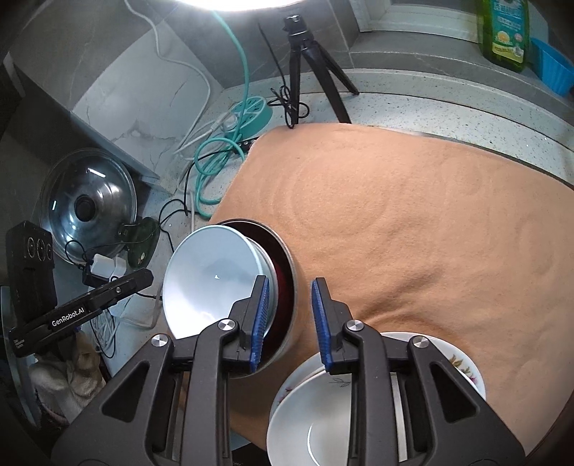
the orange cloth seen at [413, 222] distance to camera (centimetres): 19
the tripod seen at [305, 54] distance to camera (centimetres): 22
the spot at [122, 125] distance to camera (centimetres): 32
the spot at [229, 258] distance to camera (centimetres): 18
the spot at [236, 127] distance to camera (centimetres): 39
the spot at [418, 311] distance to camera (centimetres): 16
